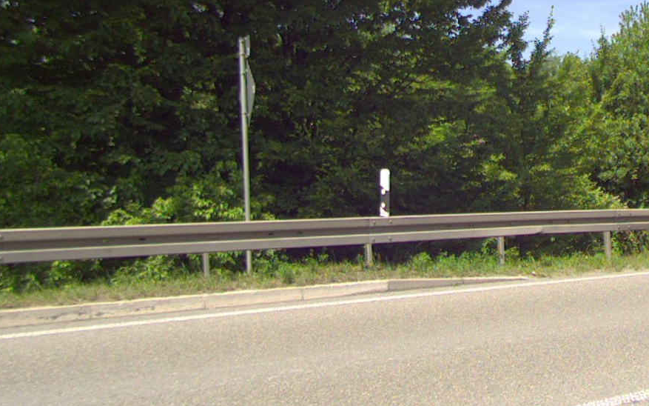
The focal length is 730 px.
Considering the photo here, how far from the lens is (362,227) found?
8821 mm

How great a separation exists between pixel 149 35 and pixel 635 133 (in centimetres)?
1659

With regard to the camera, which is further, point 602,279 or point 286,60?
point 286,60

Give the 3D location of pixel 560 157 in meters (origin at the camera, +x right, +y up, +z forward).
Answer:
(4.84, 0.88, 14.38)

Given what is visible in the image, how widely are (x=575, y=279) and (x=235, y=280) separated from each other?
155 inches

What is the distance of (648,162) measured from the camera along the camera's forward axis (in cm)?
2113

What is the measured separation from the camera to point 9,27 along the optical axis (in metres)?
10.2

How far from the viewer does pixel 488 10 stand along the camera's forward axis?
44.5 ft

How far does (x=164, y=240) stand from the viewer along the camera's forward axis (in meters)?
7.90

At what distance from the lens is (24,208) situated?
9.95m

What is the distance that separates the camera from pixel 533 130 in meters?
13.8

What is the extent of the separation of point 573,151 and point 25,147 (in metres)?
10.2

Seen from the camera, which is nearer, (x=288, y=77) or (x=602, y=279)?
(x=602, y=279)

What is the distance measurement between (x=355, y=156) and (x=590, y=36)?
1589cm

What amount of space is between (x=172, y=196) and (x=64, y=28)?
3.11m

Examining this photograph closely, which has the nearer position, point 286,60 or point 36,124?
point 36,124

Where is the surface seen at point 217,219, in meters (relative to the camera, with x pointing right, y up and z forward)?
(-1.36, -0.20, 10.01)

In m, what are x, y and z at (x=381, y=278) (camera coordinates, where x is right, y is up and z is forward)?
(0.67, -0.82, 8.30)

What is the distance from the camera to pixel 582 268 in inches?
369

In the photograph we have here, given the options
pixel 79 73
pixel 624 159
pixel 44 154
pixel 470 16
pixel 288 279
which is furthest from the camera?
pixel 624 159

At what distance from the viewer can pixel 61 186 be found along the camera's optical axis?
9986mm

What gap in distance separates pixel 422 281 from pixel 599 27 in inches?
743

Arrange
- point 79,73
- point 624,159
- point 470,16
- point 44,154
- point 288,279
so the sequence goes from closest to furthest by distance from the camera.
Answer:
point 288,279 < point 44,154 < point 79,73 < point 470,16 < point 624,159
